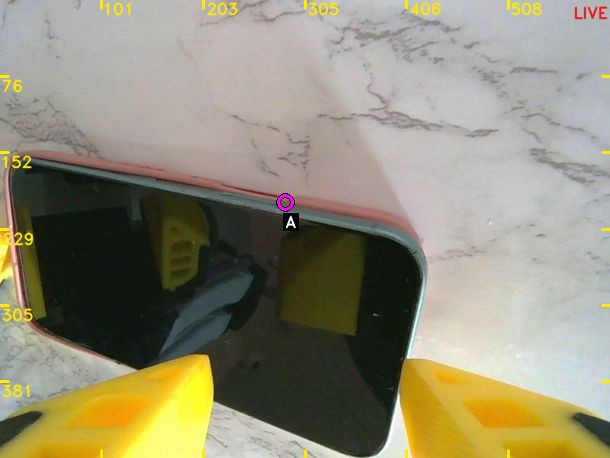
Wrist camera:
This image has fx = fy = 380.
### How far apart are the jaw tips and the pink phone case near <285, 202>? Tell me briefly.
4.8 cm in a straight line.

